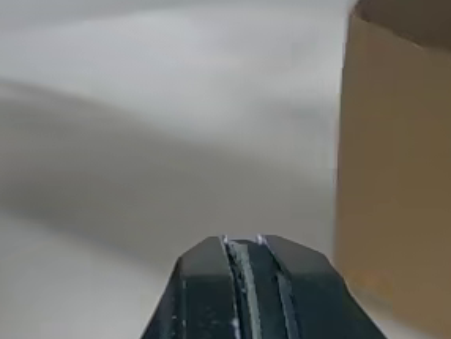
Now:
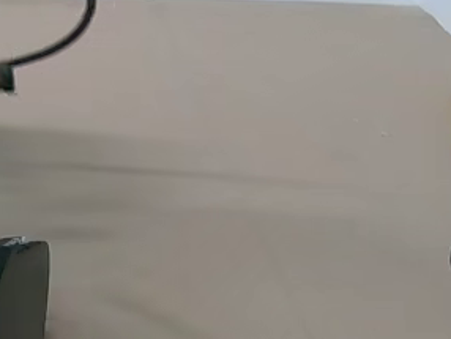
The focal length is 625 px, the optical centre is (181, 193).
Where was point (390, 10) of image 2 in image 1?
out of view
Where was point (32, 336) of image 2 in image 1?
on the gripper
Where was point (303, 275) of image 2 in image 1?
out of view
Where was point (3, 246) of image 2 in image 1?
on the gripper
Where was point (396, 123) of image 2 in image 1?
out of view
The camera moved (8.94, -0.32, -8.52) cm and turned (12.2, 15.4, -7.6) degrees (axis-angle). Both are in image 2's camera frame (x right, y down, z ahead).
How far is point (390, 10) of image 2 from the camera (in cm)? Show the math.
In image 1: out of view, so can't triangulate
Estimated depth ≈ 83.5 cm
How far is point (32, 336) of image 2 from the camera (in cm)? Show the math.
In image 1: it moves with the camera, so can't triangulate
Estimated depth ≈ 9.2 cm
